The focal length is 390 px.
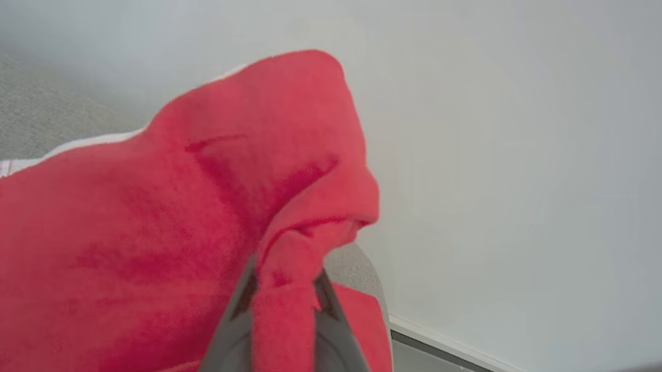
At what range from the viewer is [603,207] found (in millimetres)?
470

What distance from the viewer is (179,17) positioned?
345mm

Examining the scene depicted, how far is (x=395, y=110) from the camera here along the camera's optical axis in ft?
1.315

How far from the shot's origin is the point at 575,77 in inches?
14.61

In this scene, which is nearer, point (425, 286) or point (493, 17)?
point (493, 17)

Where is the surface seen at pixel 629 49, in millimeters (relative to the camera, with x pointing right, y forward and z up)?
(245, 352, 111)

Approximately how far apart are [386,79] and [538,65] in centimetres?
12.9

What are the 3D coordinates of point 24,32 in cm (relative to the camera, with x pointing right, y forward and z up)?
(-27.8, 35.0, 14.1)

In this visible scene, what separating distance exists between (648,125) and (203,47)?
0.423 meters

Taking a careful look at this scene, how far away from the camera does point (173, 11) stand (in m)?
0.342

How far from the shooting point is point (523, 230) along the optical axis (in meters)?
0.501

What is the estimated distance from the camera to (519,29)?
34.8 cm

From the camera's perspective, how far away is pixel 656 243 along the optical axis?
19.99 inches

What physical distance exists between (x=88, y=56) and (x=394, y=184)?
339 millimetres

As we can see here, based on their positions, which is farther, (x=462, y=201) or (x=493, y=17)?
(x=462, y=201)

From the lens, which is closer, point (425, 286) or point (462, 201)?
point (462, 201)

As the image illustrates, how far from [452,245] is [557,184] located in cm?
14.2
